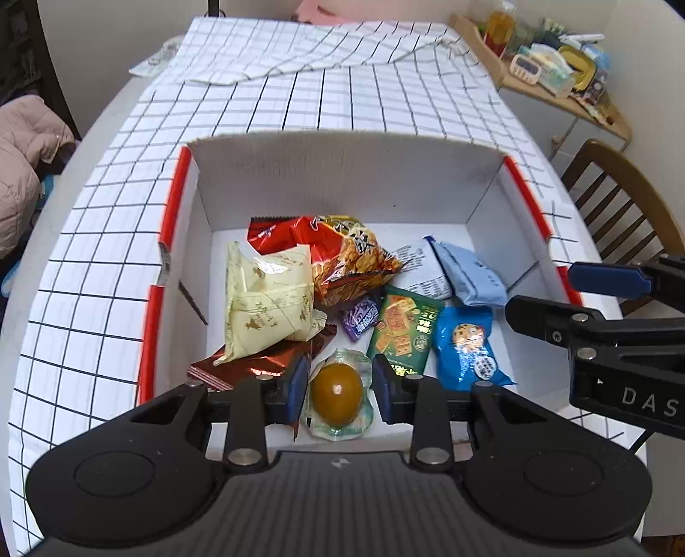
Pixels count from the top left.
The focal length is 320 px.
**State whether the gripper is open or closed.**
The gripper is open, with a gap between its two fingers.

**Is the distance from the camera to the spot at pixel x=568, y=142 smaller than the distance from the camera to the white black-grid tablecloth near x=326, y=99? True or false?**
False

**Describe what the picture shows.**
A black two-fingered gripper is held over an open white box with red edges containing assorted packaged snacks and a wrapped brown egg-shaped item, on a table with a grid-patterned cloth.

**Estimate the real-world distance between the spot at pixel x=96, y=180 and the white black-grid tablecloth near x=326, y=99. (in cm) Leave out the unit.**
36

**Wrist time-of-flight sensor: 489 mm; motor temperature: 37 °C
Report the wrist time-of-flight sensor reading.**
489 mm

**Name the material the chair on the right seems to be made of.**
Brown wood.

